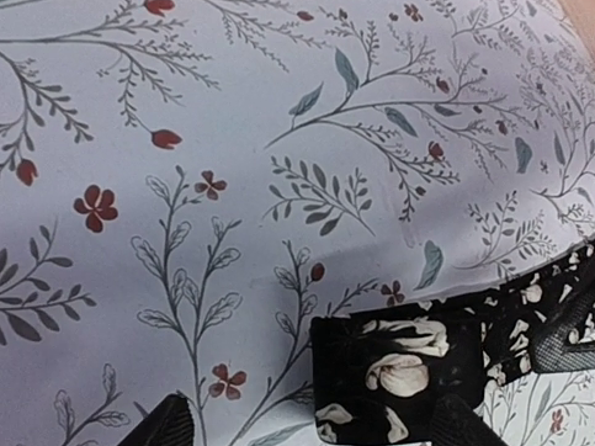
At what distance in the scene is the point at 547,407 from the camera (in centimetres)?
21.0

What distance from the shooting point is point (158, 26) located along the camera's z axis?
6.82 inches

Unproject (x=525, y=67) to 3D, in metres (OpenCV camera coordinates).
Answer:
(0.195, -0.132, 0.307)

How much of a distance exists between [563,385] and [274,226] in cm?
21.4

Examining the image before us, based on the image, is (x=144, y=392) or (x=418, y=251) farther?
(x=418, y=251)

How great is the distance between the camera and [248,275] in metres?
0.16

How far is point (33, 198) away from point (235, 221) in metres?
0.08

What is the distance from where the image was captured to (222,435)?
0.14 m

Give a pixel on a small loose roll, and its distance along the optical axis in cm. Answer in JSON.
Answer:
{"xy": [402, 377], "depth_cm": 12.6}

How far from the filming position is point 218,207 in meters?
0.16

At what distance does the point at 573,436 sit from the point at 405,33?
290 mm

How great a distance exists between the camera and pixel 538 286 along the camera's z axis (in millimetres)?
218

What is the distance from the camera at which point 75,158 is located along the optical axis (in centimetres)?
14.4

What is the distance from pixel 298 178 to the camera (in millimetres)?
181

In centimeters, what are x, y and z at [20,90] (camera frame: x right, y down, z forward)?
(-11.3, -5.2, 13.9)

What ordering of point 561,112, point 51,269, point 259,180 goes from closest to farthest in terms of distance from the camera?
point 51,269 → point 259,180 → point 561,112

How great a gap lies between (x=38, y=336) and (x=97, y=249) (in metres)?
0.04

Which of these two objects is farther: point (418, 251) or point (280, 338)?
point (418, 251)
